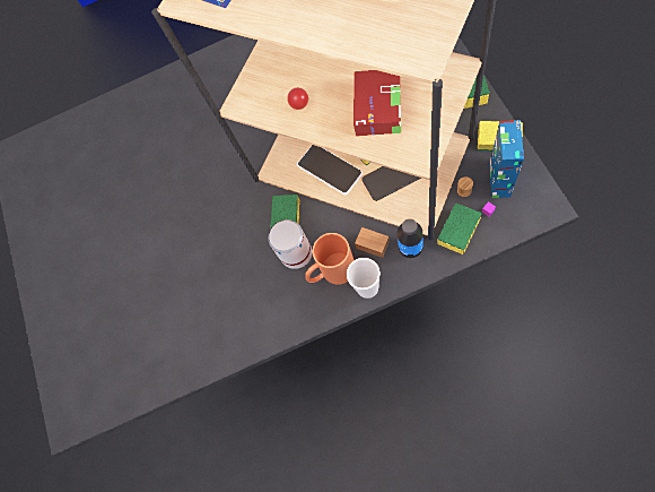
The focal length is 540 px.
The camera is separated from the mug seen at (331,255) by one hundred nineteen centimetres.
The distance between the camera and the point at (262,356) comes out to one hundred fourteen centimetres.
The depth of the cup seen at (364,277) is one hundred fifteen centimetres.
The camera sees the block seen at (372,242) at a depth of one hundred sixteen centimetres.
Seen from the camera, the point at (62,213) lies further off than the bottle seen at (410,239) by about twenty-seven centimetres.
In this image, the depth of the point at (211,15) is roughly seventy-nine centimetres.
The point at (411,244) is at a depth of one hundred nine centimetres.
